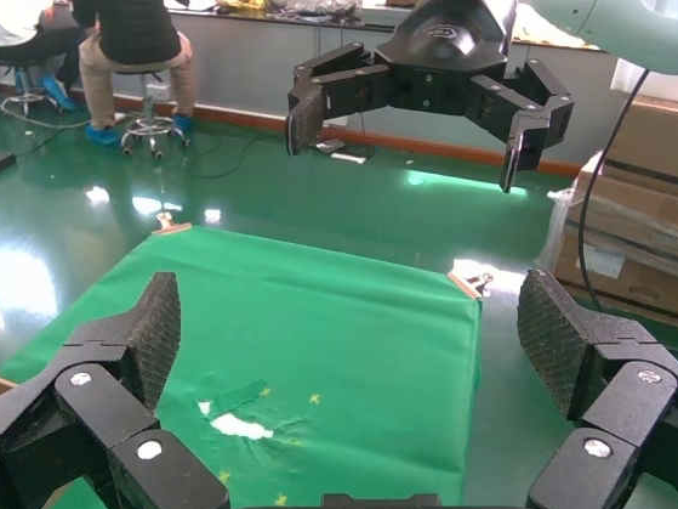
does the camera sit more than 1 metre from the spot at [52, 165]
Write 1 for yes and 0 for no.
1
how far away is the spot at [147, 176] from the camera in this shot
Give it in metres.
2.93 metres
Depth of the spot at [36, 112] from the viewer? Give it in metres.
3.72 metres
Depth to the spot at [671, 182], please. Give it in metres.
1.68 metres
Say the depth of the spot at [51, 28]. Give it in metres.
3.55 metres
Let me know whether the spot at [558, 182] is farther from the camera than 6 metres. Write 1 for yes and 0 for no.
0
